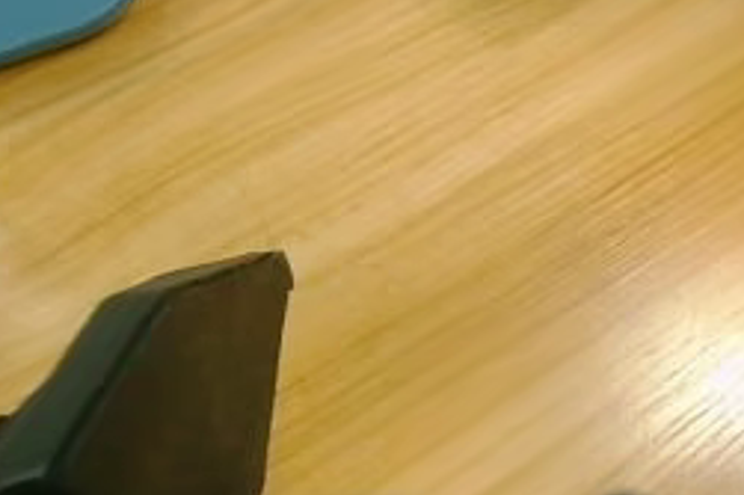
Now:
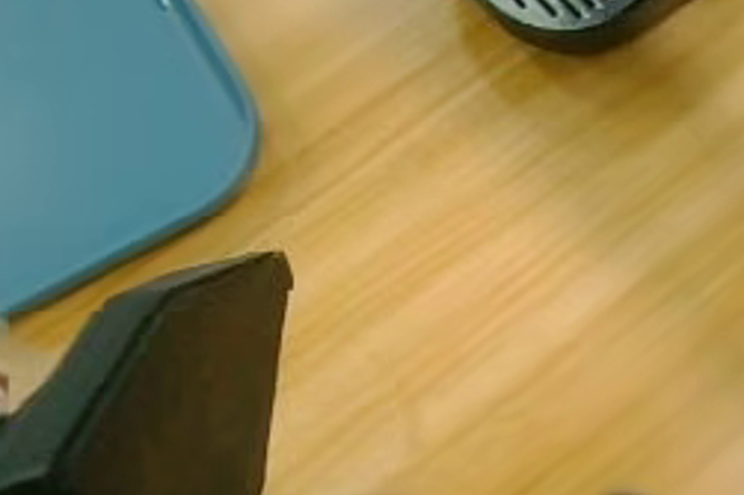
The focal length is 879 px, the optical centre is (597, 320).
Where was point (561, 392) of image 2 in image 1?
[420, 250]
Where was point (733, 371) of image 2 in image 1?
[577, 251]
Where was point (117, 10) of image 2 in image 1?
out of view
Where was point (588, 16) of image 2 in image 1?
out of view
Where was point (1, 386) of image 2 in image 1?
out of view
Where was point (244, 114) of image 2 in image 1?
out of view
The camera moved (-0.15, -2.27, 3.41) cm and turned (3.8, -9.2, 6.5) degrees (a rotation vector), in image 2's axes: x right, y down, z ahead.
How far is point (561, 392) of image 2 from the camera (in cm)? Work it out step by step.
Same point in image 1: (420, 250)
Lens distortion: small
Corrected for the turn = (420, 250) rotated by (-3.8, 9.2, -6.5) degrees = (560, 321)
Shift in y = 321 - 392 = -71 px
Pixels from centre = 321 - 320 = 1 px
Depth = (focal length * move down - pixels from centre * move ahead) / shift = (879 * (-2.27) - 1 * 3.41) / (-71) = (-1995.33 - 3.41) / (-71) = -1998.74 / (-71) = 28.2 cm
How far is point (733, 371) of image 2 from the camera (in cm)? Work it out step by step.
Same point in image 1: (577, 251)
Lens distortion: small
Corrected for the turn = (577, 251) rotated by (-3.8, 9.2, -6.5) degrees = (714, 304)
Shift in y = 304 - 371 = -67 px
Pixels from centre = 304 - 320 = -16 px
Depth = (focal length * move down - pixels from centre * move ahead) / shift = (879 * (-2.27) - (-16) * 3.41) / (-67) = (-1995.33 - (-54.56)) / (-67) = -1940.77 / (-67) = 29.0 cm
